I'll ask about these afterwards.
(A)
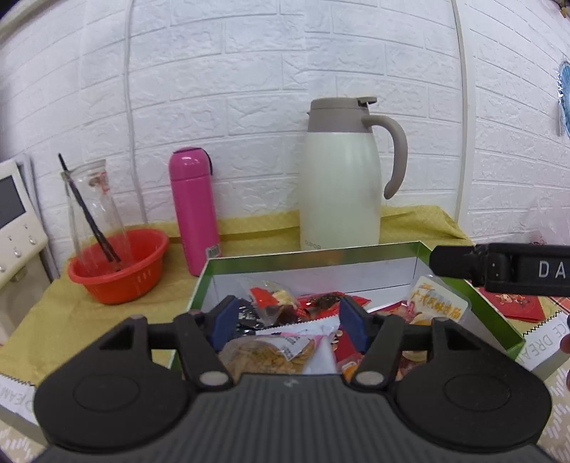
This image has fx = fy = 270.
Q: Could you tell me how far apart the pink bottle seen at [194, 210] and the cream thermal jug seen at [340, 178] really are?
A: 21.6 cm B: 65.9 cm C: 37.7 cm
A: A
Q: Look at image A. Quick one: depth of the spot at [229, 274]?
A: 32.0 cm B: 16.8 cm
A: A
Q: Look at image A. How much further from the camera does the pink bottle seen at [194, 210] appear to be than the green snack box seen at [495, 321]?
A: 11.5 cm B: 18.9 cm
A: B
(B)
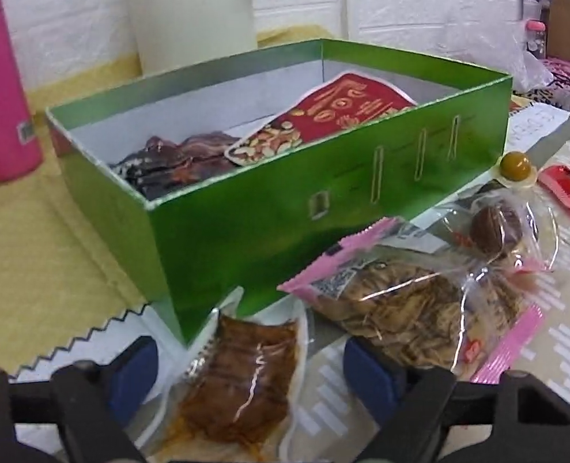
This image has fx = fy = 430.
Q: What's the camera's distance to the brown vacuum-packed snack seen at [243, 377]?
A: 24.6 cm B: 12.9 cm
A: B
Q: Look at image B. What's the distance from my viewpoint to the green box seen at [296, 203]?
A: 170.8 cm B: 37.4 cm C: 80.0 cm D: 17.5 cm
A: D
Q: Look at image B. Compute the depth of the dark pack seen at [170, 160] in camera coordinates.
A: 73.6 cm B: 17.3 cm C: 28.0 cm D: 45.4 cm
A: C
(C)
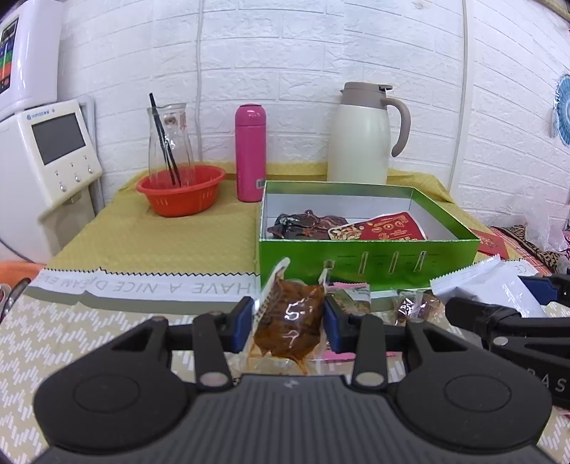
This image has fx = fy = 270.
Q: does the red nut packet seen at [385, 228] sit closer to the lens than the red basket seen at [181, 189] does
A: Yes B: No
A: A
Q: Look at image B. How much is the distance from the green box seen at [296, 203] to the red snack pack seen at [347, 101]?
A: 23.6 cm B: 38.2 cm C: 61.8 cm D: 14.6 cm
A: D
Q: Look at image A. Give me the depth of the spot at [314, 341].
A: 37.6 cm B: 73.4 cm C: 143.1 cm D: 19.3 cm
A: D
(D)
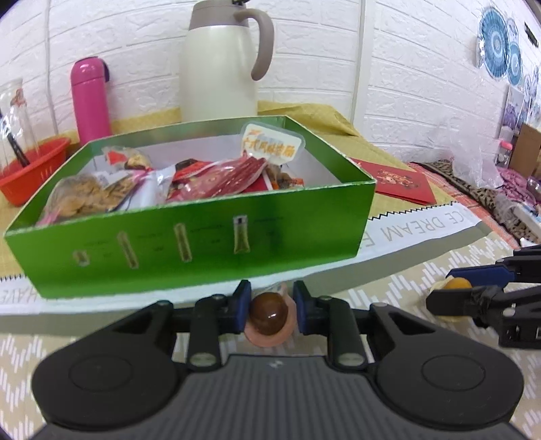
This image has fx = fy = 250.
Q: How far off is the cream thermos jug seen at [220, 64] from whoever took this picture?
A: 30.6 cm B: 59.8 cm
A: A
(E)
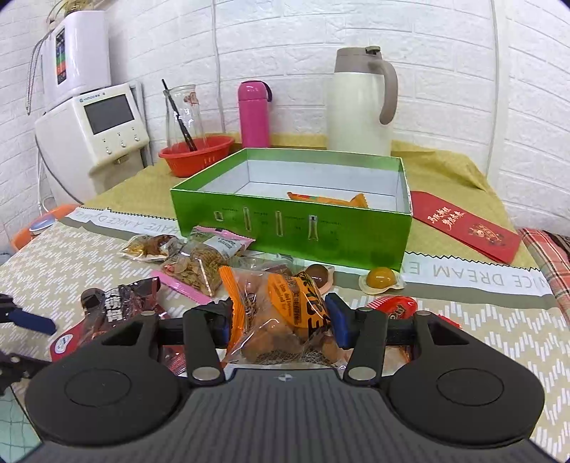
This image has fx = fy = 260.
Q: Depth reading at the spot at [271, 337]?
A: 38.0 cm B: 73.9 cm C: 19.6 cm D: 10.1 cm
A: D
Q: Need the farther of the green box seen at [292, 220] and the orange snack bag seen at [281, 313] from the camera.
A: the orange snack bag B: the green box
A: B
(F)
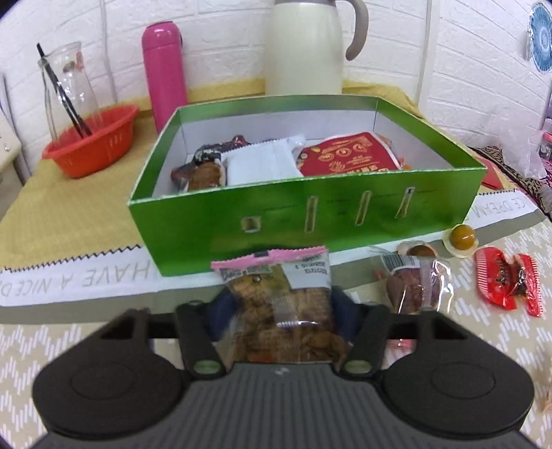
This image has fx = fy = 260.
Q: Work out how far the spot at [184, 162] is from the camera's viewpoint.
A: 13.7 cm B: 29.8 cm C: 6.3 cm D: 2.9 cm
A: B
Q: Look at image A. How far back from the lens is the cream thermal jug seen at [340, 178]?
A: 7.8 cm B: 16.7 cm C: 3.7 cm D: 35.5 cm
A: D
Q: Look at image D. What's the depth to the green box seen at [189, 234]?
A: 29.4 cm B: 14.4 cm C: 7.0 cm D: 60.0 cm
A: B
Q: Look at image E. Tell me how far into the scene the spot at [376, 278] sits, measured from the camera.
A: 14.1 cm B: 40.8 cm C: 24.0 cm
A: C
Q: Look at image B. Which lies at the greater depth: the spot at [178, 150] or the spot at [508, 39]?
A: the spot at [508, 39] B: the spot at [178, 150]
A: A
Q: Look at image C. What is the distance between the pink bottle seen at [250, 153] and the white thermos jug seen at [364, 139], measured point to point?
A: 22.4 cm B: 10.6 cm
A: A
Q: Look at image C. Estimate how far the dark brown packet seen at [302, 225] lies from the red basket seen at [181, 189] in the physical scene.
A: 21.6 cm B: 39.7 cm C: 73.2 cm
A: A
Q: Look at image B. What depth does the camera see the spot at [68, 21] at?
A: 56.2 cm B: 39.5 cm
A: B
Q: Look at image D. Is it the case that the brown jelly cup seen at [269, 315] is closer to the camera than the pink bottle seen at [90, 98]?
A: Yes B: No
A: A
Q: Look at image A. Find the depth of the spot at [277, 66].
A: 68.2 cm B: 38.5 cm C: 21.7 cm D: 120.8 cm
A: B
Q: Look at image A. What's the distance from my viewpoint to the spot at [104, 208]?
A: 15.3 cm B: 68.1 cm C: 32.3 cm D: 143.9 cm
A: C
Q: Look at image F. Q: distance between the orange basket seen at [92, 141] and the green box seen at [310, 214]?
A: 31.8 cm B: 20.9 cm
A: A
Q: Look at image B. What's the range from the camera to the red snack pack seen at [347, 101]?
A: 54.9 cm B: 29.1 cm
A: B
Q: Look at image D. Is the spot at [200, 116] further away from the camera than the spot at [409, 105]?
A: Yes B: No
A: B
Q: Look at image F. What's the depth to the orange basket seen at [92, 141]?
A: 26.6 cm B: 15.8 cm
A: A
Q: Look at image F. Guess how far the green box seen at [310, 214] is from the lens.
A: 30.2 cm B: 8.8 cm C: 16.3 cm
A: C
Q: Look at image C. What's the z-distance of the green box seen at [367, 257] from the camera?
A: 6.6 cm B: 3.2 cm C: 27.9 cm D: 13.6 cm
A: C
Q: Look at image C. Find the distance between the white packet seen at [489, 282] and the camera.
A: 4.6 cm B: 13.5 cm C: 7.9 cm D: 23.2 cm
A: B
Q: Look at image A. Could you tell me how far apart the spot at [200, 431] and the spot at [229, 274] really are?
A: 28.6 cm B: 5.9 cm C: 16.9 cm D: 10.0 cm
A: A
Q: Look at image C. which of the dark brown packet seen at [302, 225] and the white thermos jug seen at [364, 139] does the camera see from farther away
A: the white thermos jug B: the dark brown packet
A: A
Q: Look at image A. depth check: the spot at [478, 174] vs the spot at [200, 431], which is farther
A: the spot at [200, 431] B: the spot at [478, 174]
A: B
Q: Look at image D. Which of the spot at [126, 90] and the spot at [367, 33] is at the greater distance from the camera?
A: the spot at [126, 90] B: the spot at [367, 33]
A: B
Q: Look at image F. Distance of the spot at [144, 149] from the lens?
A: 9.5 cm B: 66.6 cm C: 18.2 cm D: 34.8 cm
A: D
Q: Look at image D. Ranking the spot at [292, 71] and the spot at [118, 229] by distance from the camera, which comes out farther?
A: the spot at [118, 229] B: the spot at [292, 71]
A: B
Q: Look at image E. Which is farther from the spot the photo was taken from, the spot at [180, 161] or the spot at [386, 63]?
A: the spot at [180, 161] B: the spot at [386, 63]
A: A
